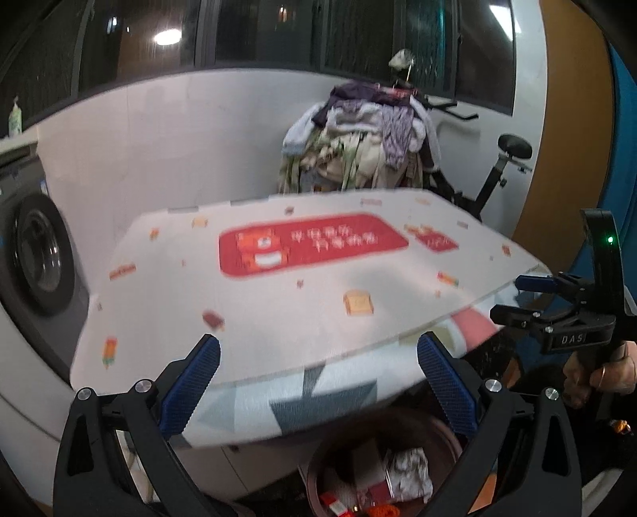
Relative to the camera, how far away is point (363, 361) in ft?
0.875

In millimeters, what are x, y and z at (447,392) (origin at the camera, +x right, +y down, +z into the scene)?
(52, 51, 78)

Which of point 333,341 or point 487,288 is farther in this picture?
point 487,288

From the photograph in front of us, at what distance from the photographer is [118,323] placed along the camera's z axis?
26.4 cm

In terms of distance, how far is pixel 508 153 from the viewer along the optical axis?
33.00 inches

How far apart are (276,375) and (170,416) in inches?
7.81

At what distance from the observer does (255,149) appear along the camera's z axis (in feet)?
3.814

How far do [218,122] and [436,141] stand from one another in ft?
3.498

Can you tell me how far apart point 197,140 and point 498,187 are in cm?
169.8

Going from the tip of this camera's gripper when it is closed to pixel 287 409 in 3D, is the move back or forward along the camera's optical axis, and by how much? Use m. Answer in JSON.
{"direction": "forward", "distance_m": 0.087}

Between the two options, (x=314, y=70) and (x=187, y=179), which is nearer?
(x=187, y=179)

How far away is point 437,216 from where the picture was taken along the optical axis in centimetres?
62.3

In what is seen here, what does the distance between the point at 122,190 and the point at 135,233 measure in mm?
668

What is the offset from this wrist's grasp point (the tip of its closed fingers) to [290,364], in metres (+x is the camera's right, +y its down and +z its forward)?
(-0.029, 0.077, 0.127)

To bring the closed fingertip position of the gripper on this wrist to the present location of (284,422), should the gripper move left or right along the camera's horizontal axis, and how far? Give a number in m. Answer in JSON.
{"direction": "left", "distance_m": 0.032}

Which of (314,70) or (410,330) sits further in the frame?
(314,70)

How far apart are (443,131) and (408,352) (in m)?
1.649

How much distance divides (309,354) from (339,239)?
26.9 centimetres

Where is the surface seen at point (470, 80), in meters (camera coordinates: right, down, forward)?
(1.057, -1.259, 1.064)

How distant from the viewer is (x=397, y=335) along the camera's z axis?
0.296m

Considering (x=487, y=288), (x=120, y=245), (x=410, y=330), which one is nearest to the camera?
(x=410, y=330)

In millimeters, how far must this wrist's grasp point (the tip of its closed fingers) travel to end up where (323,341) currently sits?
167

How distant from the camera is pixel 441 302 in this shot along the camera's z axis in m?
0.347

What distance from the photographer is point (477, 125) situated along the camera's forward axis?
1.109 meters

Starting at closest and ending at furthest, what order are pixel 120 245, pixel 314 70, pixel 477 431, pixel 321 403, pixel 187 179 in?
1. pixel 477 431
2. pixel 321 403
3. pixel 120 245
4. pixel 187 179
5. pixel 314 70

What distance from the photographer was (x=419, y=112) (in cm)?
91.5

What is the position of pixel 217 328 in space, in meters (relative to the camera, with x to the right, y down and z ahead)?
(-0.126, 0.082, 0.290)
